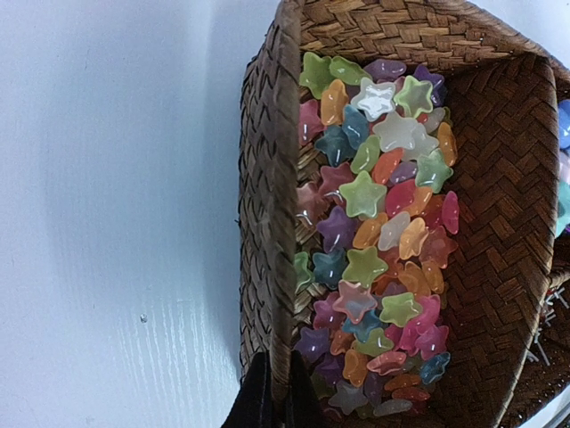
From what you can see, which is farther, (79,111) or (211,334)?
(211,334)

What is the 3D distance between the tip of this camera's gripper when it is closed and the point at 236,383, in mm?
69

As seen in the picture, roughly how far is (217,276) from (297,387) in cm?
7.5

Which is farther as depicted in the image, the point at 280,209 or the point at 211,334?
the point at 211,334

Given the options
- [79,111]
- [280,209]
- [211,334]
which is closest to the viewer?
[280,209]

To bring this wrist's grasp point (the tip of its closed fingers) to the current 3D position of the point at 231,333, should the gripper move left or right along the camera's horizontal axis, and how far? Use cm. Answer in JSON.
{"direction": "left", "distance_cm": 2.2}

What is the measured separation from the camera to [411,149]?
0.13 m

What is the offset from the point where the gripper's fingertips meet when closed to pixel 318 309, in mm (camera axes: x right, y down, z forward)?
(19, -7, 38)

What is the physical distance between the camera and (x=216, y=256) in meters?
0.14

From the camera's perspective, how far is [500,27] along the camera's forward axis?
0.07m

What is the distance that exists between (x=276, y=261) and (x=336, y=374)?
10.0 cm

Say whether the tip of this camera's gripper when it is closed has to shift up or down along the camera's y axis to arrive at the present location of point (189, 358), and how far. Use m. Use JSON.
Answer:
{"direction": "down", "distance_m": 0.023}

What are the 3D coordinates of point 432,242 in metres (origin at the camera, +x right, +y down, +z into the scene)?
(0.077, 0.017, 0.135)

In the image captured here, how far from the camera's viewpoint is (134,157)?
4.79 inches

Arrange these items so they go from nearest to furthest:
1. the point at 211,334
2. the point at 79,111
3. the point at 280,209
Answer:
the point at 280,209 → the point at 79,111 → the point at 211,334

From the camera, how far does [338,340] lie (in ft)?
0.43

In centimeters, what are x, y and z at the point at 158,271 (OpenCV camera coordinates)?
(-5.4, 2.9, 12.9)

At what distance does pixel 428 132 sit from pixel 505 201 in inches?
1.90

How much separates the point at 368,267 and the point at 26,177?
0.17 meters

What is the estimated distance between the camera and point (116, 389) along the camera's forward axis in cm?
13.0

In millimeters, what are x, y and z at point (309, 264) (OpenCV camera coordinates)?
(14, 24, 130)

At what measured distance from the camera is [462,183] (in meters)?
0.13

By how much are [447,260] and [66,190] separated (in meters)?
0.19

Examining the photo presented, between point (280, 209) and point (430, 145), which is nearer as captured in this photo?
point (280, 209)

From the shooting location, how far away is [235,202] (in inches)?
5.28

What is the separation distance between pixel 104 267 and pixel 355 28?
5.70 inches

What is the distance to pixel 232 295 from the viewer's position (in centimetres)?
13.8
